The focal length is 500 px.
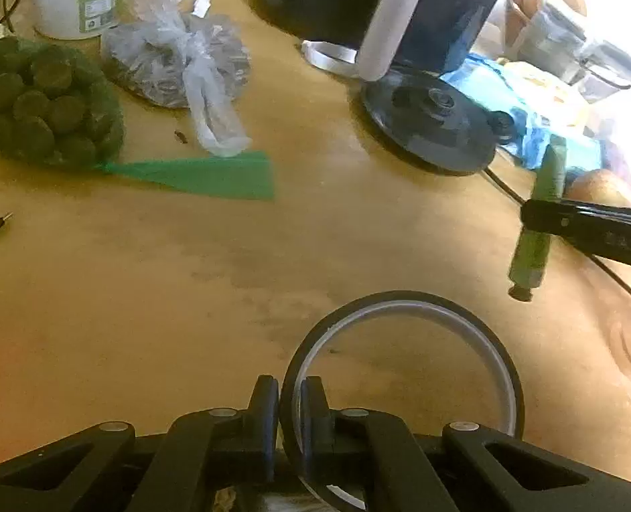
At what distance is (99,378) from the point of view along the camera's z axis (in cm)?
20.9

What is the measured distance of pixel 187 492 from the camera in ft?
0.214

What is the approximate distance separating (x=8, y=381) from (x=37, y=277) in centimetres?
5.7

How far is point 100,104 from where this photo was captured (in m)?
0.252

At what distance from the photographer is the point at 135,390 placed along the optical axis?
214 mm

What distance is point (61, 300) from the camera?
22.2 centimetres

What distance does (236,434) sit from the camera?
95mm

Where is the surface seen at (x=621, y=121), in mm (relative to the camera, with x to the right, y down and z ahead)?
(308, -137, 411)

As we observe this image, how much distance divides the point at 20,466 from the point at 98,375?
154 mm

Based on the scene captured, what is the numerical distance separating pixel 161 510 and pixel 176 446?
21 mm

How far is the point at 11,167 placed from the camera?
25.1 cm

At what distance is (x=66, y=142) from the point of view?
24.6cm

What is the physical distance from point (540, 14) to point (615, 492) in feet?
1.591

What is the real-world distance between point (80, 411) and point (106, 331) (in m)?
0.043

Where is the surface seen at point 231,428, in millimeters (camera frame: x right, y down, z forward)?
(-17, 35, 96)

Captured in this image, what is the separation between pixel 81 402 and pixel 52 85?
17.4 centimetres

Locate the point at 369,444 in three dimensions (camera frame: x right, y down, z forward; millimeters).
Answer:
(10, 35, 88)

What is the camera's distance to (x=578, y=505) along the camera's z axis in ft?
0.195
